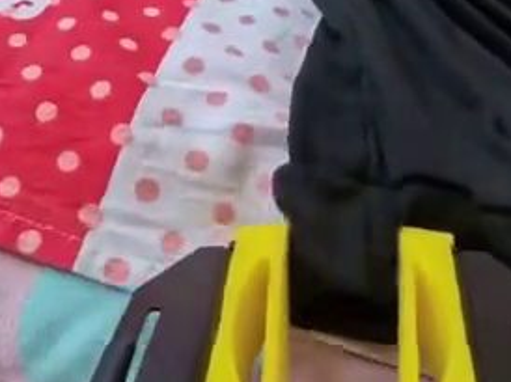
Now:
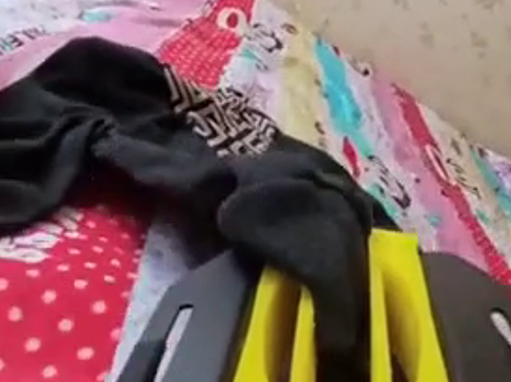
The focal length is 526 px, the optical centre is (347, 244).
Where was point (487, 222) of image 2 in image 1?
out of view
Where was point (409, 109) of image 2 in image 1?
out of view
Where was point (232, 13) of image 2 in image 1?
out of view
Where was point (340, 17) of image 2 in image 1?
out of view
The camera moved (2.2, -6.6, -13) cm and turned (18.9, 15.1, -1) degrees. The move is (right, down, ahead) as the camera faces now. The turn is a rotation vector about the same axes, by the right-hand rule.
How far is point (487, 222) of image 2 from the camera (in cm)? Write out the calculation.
In image 1: out of view, so can't triangulate
Depth by eye ~ 117.6 cm
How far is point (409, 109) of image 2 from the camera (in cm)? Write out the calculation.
In image 1: out of view, so can't triangulate
Depth by eye ~ 152.9 cm
